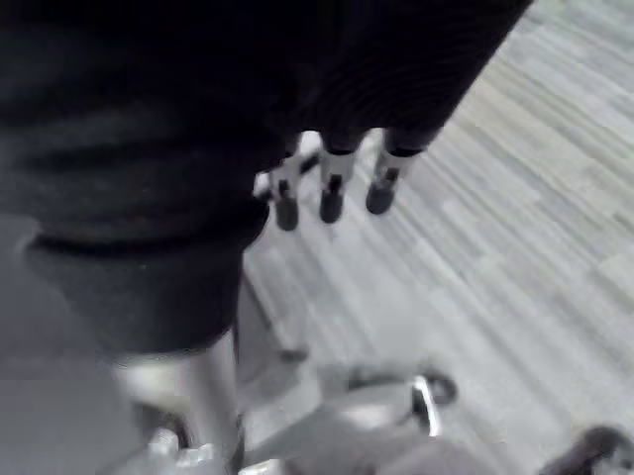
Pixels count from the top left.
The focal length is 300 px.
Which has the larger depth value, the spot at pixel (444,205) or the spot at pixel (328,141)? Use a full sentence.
Comparing the spot at pixel (328,141) and the spot at pixel (444,205), the more distant object is the spot at pixel (444,205).
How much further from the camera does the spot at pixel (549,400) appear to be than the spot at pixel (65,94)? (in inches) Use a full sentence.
Behind the spot at pixel (65,94), at a greater camera distance, sits the spot at pixel (549,400), by 17.5 inches.
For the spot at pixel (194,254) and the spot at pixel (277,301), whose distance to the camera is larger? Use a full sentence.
In this photo, of the spot at pixel (194,254) and the spot at pixel (277,301), the more distant one is the spot at pixel (277,301).
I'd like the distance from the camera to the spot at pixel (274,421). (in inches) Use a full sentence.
The camera is separated from the spot at pixel (274,421) by 24.4 inches.
